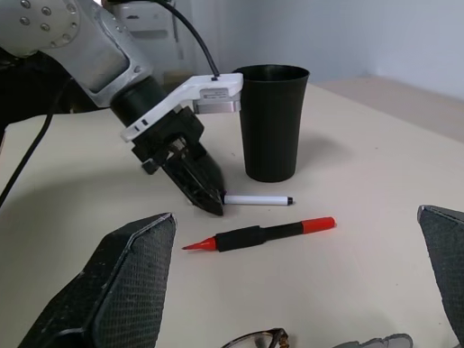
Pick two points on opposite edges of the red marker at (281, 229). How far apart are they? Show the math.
Actual size: about 13.1 cm
Opposite edges: (190, 249), (332, 219)
Size in the image = sqrt((332 - 190)^2 + (249 - 219)^2) = 145 px
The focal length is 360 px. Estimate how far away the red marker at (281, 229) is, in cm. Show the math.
Distance from the camera = focal length * actual size / size in the image = 360 * 13.1 / 145 = 32.5 cm
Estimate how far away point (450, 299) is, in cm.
8.6
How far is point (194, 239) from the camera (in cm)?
32.5
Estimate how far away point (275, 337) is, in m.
0.221
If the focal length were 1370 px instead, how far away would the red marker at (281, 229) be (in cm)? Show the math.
Distance from the camera = focal length * actual size / size in the image = 1370 * 13.1 / 145 = 123.8 cm
